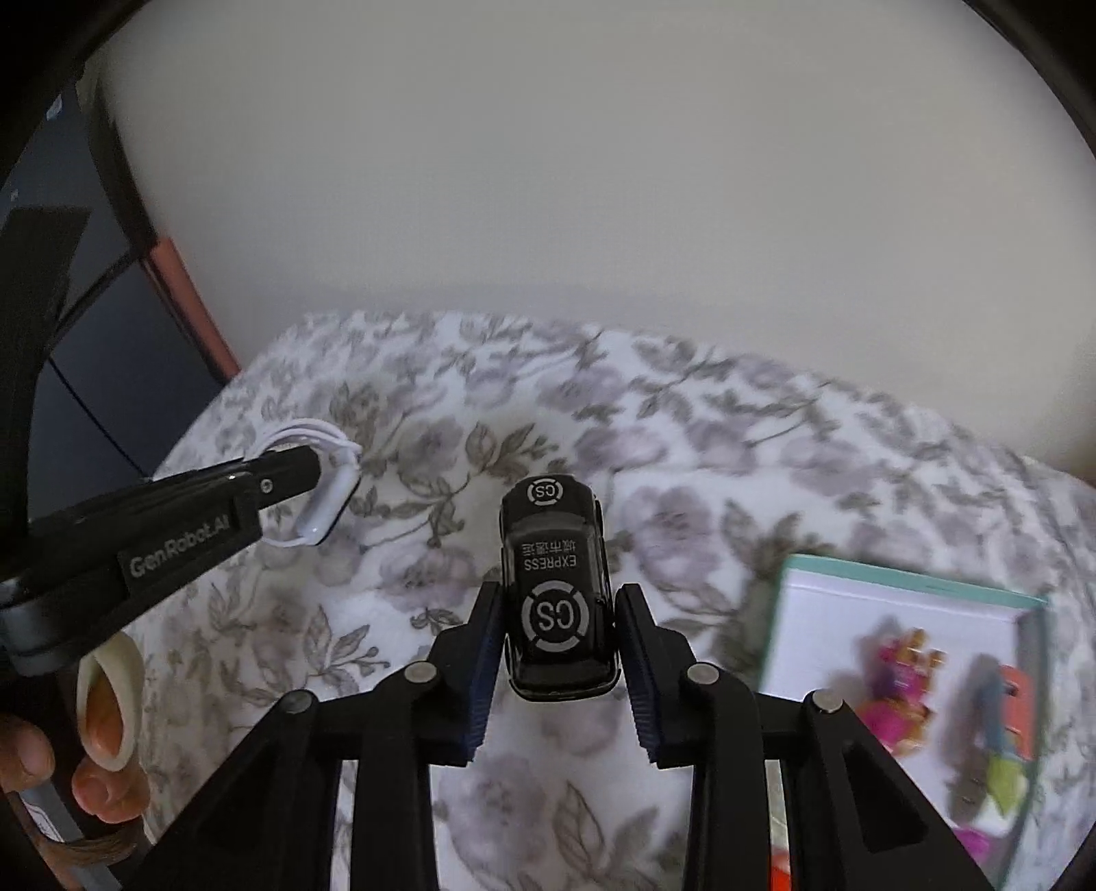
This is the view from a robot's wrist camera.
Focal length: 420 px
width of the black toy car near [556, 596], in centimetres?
I'd put it at 2.9 cm.
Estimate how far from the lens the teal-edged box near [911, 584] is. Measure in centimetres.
The teal-edged box near [911, 584] sits about 17.8 cm away.
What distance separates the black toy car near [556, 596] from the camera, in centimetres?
Approximately 10.8 cm.
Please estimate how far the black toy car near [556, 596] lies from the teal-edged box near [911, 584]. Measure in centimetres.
Straight line: 22.3 cm.
